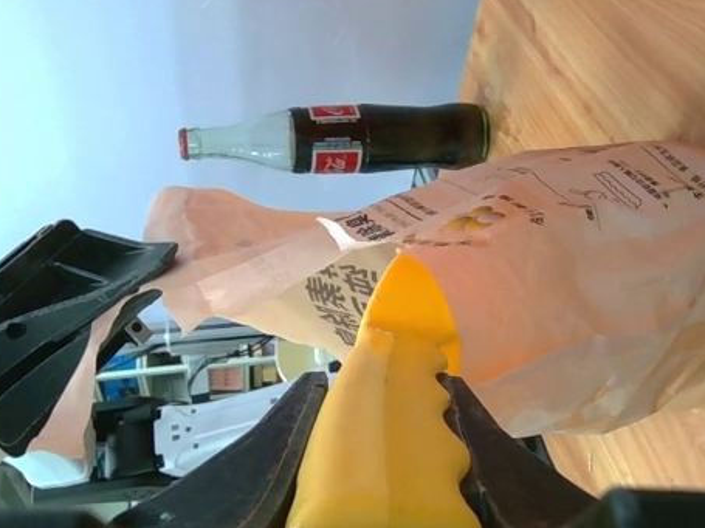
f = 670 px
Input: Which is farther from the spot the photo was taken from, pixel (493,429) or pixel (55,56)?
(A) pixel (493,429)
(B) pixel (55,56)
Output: B
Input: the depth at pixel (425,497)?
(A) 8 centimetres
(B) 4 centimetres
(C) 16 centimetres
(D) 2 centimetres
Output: A
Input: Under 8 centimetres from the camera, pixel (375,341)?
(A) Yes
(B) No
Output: B
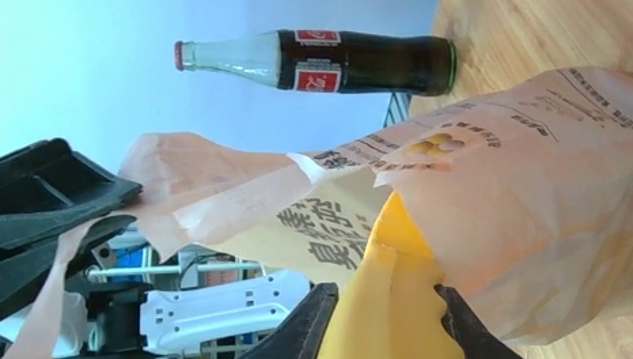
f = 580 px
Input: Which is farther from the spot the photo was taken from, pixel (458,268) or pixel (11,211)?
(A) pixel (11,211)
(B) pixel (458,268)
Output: A
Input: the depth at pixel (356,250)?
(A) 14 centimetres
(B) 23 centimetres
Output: B
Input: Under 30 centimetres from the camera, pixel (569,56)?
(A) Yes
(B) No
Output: B
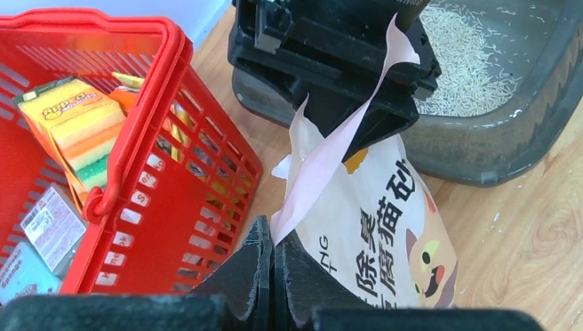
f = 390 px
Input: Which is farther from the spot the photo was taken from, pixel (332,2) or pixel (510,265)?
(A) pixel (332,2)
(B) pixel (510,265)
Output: B
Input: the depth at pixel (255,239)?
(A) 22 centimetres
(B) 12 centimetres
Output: B
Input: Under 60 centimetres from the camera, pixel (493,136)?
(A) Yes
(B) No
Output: A
